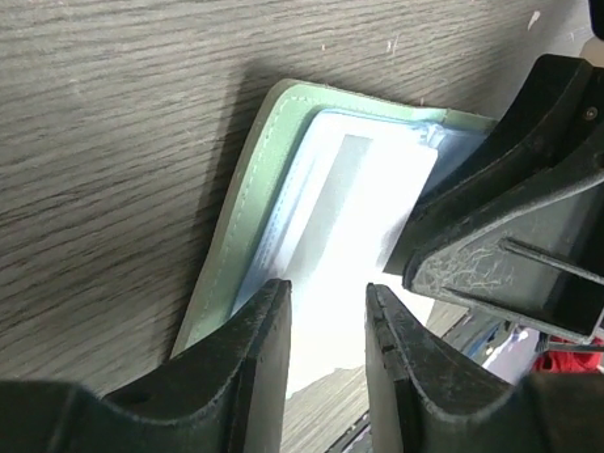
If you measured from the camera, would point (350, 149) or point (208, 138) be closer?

Point (208, 138).

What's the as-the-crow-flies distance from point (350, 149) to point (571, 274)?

Approximately 110 mm.

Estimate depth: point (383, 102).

Approximately 151 mm.

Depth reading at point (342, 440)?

Approximately 280 mm.

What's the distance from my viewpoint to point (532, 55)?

Approximately 243 mm.

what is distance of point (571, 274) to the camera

Approximately 200 mm.

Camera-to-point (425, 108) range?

Approximately 174 mm.

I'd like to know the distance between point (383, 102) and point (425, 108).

Approximately 28 mm.

